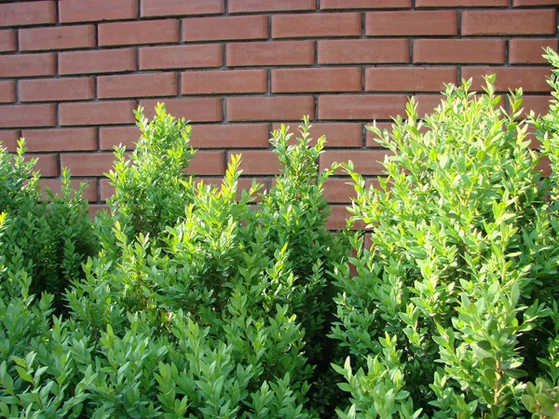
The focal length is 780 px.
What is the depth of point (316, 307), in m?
1.577
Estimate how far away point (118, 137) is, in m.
2.232
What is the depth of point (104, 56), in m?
2.221
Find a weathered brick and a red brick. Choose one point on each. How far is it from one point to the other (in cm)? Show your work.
Weathered brick: pixel (459, 51), depth ≈ 206.7 cm
Red brick: pixel (509, 22), depth ≈ 205.1 cm
Offset in the image plane ≈ 14.5 cm
Depth offset = 206.7 − 205.1 = 1.6 cm
Total distance = √(offset in the image plane² + depth offset²) = √(14.5² + 1.6²) = 14.6 cm
